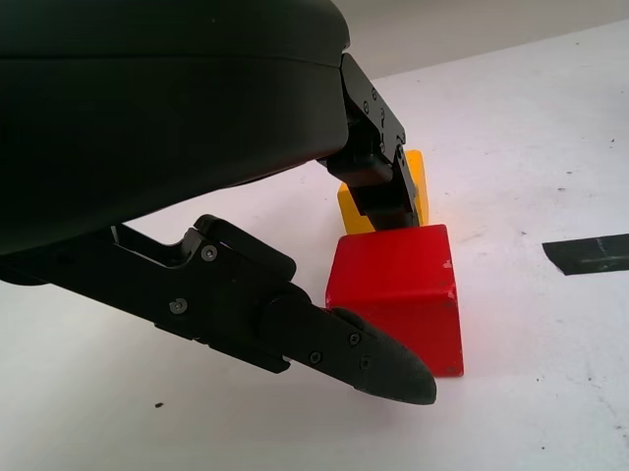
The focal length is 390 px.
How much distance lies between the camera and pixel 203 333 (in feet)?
0.28

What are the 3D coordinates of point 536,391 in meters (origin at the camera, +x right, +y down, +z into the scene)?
(0.083, 0.059, 0.142)

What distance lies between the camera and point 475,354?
0.16 m

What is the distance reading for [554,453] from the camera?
12.4cm

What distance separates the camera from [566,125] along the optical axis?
309mm

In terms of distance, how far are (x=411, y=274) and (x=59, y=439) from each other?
18.3 centimetres

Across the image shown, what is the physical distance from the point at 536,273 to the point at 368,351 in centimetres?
13.0

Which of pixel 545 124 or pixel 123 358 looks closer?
pixel 123 358

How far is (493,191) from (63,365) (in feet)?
0.96

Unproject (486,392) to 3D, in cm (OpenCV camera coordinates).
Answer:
(6.6, 6.2, 14.7)

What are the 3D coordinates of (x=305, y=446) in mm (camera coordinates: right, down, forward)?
(-3, 84, 149)

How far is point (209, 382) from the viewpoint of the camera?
18.8cm

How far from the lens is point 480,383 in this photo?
0.15 m

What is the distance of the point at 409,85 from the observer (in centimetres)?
53.5

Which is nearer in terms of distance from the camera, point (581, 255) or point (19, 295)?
point (581, 255)

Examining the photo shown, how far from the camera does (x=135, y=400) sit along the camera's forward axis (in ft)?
0.62

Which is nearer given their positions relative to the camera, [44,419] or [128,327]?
[44,419]

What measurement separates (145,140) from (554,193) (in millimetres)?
253

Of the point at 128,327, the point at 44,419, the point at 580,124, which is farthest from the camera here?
the point at 580,124

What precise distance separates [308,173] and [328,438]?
270mm

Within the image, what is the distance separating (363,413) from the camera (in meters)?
0.15

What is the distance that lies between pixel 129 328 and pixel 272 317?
0.19 meters

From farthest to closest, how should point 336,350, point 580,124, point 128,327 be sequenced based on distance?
point 580,124 → point 128,327 → point 336,350
